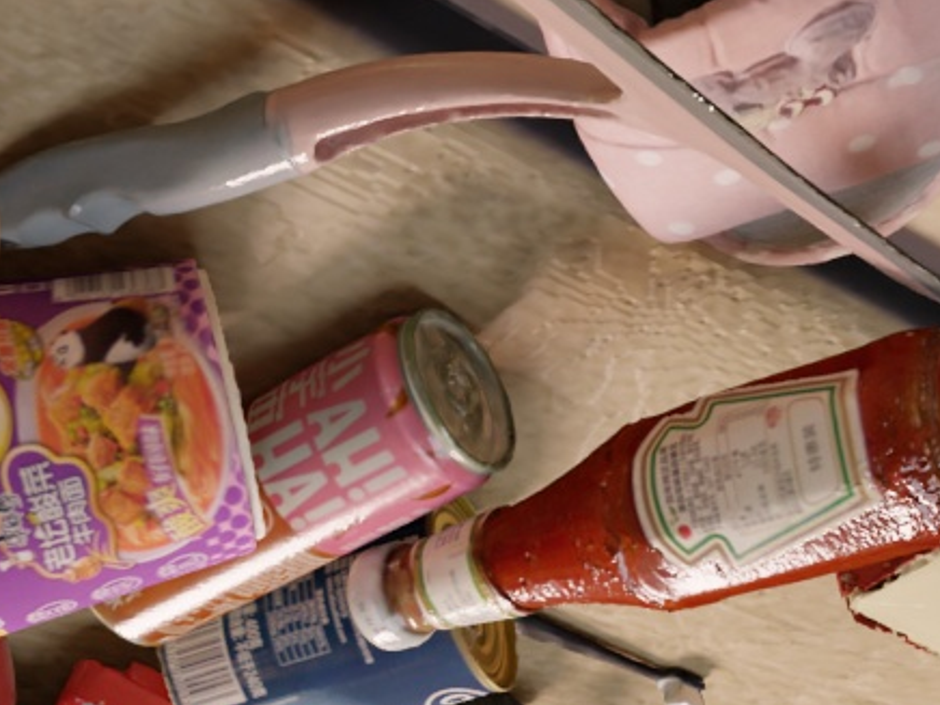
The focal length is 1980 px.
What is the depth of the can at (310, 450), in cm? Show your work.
Edge pixels: (95, 611), (506, 388)
Physical size ~ 14.9 cm
Size in the image = sqrt((506 - 95)**2 + (611 - 388)**2) = 468 px
Depth = focal length * physical size / size in the image = 1980 * 14.9 / 468 = 63.0 cm
